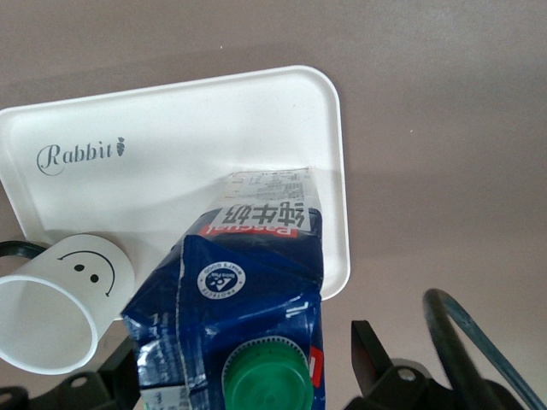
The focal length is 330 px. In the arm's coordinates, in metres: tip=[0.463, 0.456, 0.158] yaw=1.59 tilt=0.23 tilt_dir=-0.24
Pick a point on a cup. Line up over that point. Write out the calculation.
Cup: at (84, 278)
Where the gripper would land: (271, 213)
Gap right in the image: about -0.150 m
Gap up in the image: about -0.031 m
Image right, in the arm's axes = (cos(yaw), sin(yaw)) = (cos(1.59), sin(1.59)) = (-0.019, 1.000)
Image up, in the arm's axes = (-sin(yaw), cos(yaw)) = (-1.000, -0.019)
Move = gap right * image right + gap up * image up = -0.150 * (-0.019, 1.000) + (-0.031) * (-1.000, -0.019) = (0.034, -0.149) m
Goal = tip + move = (0.463, 0.456) + (0.034, -0.149) = (0.497, 0.307) m
Distance to move = sqrt(0.034^2 + (-0.149)^2) = 0.153 m
Already lined up (within 0.02 m)? 0.153 >= 0.02, so no
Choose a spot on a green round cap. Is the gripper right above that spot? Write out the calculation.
Green round cap: at (267, 377)
Where the gripper would land: (271, 213)
Gap right in the image: about 0.012 m
Gap up in the image: about 0.029 m (measured in the arm's xy plane; from this camera angle, the point appears below the landing spot)
Image right, in the arm's axes = (cos(yaw), sin(yaw)) = (cos(1.59), sin(1.59)) = (-0.019, 1.000)
Image up, in the arm's axes = (-sin(yaw), cos(yaw)) = (-1.000, -0.019)
Move = gap right * image right + gap up * image up = 0.012 * (-0.019, 1.000) + 0.029 * (-1.000, -0.019) = (-0.029, 0.011) m
Goal = tip + move = (0.463, 0.456) + (-0.029, 0.011) = (0.434, 0.467) m
Distance to move = sqrt((-0.029)^2 + 0.011^2) = 0.031 m
Lined up (within 0.02 m)? 0.031 >= 0.02, so no
